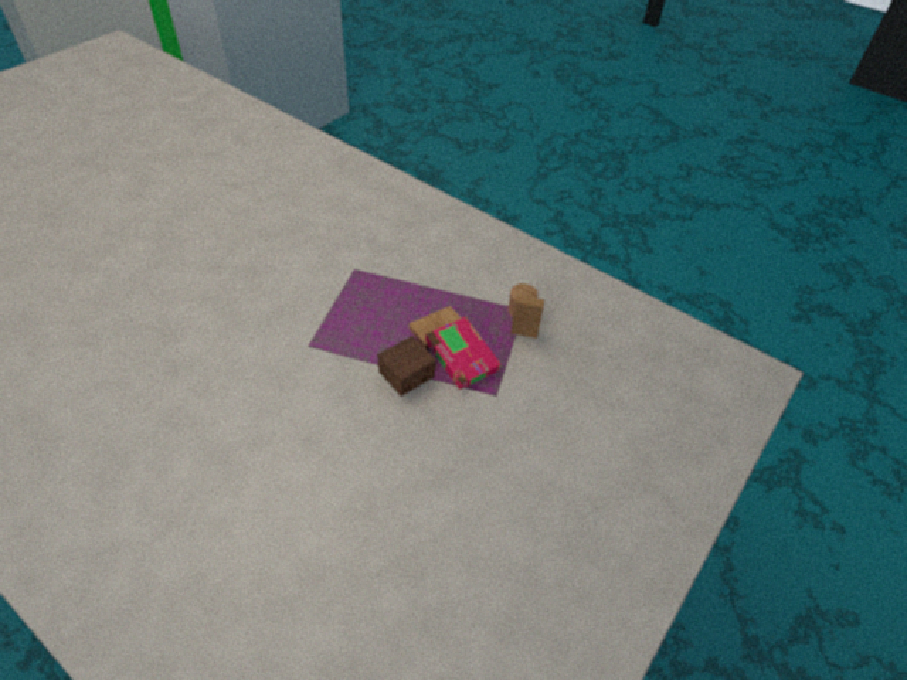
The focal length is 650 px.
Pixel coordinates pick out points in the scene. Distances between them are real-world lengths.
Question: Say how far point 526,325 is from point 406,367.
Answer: 9.1 in

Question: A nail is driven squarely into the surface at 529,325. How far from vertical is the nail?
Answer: 90 deg

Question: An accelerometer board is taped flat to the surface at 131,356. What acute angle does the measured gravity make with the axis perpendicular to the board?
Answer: 0 deg

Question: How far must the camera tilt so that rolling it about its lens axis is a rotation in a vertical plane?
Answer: 48 deg

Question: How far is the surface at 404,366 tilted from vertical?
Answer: 89 deg

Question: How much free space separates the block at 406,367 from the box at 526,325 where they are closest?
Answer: 6.5 in

